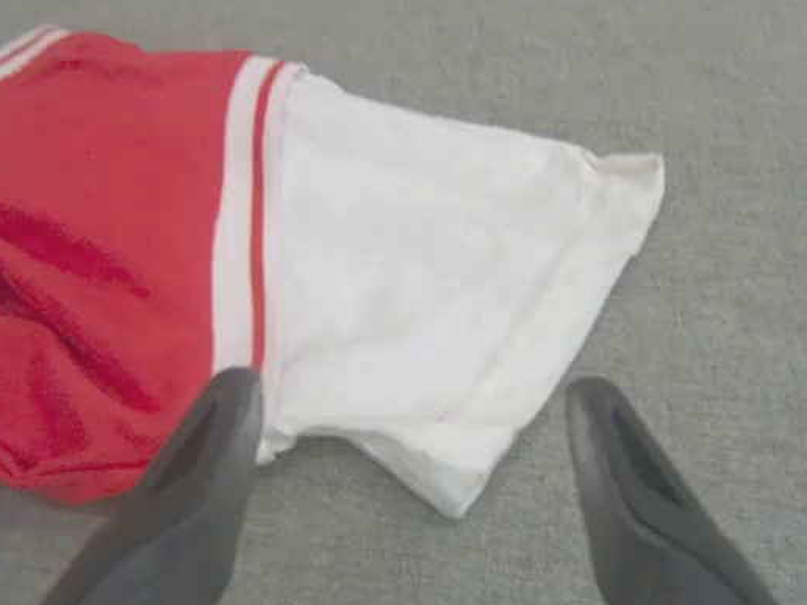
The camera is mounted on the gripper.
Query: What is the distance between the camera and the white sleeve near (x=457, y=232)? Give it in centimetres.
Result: ~21.1 centimetres.
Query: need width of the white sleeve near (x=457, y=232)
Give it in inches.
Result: ~3.3 inches.
